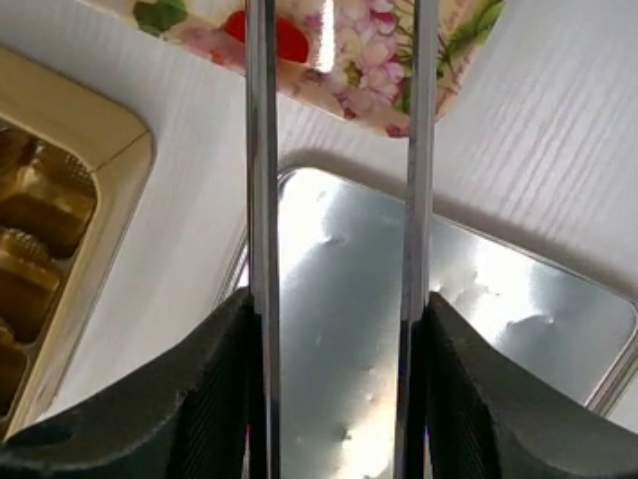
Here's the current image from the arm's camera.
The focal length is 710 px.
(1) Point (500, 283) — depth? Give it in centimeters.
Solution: The depth is 31 centimeters.
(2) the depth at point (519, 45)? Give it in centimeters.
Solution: I'd estimate 27 centimeters.
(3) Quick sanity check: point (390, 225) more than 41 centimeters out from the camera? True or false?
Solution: false
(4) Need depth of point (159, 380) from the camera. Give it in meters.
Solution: That's 0.10 meters.
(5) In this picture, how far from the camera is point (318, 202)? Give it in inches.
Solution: 12 inches, roughly.
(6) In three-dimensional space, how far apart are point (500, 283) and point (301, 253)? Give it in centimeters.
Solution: That's roughly 9 centimeters.
